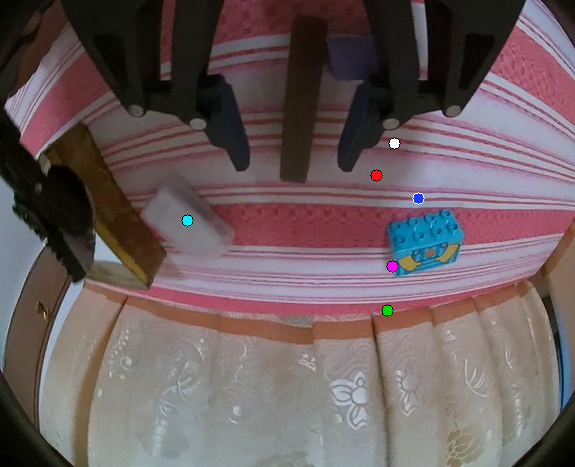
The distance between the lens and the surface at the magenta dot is 21.9 centimetres.
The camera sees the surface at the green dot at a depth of 29.3 centimetres.
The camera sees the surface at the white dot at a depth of 12.9 centimetres.
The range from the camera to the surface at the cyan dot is 16.3 centimetres.
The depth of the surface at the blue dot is 15.5 centimetres.
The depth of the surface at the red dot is 14.7 centimetres.
